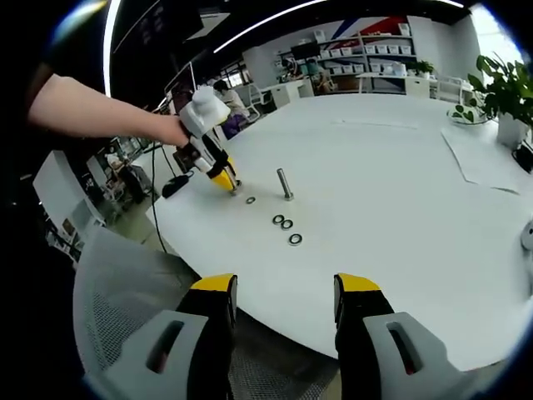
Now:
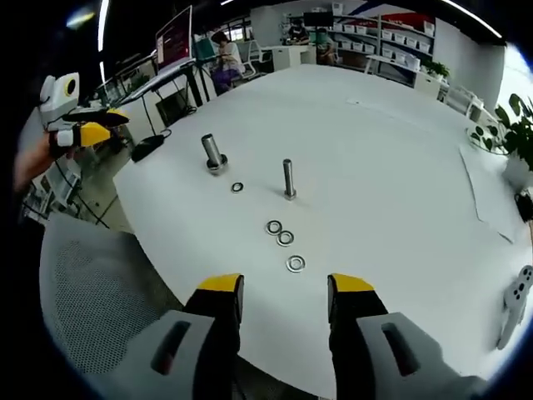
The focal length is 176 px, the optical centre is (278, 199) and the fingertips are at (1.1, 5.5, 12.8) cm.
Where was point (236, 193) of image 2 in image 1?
[249, 205]
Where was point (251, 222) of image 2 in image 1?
[261, 224]
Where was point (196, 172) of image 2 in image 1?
[216, 196]
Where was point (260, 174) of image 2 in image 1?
[267, 187]
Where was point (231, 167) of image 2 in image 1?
[245, 187]
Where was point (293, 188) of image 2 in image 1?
[290, 191]
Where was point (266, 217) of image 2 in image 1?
[272, 214]
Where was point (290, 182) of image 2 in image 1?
[286, 186]
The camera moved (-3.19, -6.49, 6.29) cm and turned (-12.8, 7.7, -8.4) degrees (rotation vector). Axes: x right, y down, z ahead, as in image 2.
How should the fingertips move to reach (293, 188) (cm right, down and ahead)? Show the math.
In image 1: (290, 191)
Lens distortion: small
Without the rotation = (290, 191) rotated by (12.8, -7.7, 8.4) degrees = (270, 151)
Parallax in y = 151 − 188 = -37 px
Pixels from centre = 151 − 199 = -48 px
Depth = (focal length × move down − pixels from centre × move ahead) / parallax = (176 × (-6.49) − (-48) × 6.29) / (-37) = (-1142.24 − (-301.92)) / (-37) = -840.32 / (-37) = 22.7 cm
Right of the camera = (x − centre x) × depth / focal length = (293 − 278) × 22.7 / 176 = 1.9 cm
Down from the camera = (y − centre y) × depth / focal length = (188 − 199) × 22.7 / 176 = -1.4 cm
From the fingertips = (right, down, depth) − fingertips = (1.9, -1.4, 22.7) − (1.1, 5.5, 12.8) = (0.8, -6.9, 9.9) cm
Between the fingers? no
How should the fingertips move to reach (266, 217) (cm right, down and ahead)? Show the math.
In image 1: (272, 214)
Lens distortion: small
Without the rotation = (272, 214) rotated by (12.8, -7.7, 8.4) degrees = (249, 172)
Parallax in y = 172 − 217 = -45 px
Pixels from centre = 172 − 199 = -27 px
Depth = (focal length × move down − pixels from centre × move ahead) / parallax = (176 × (-6.49) − (-27) × 6.29) / (-45) = (-1142.24 − (-169.83)) / (-45) = -972.41 / (-45) = 21.6 cm
Right of the camera = (x − centre x) × depth / focal length = (266 − 278) × 21.6 / 176 = -1.5 cm
Down from the camera = (y − centre y) × depth / focal length = (217 − 199) × 21.6 / 176 = 2.2 cm
From the fingertips = (right, down, depth) − fingertips = (-1.5, 2.2, 21.6) − (1.1, 5.5, 12.8) = (-2.6, -3.3, 8.8) cm
Between the fingers? no
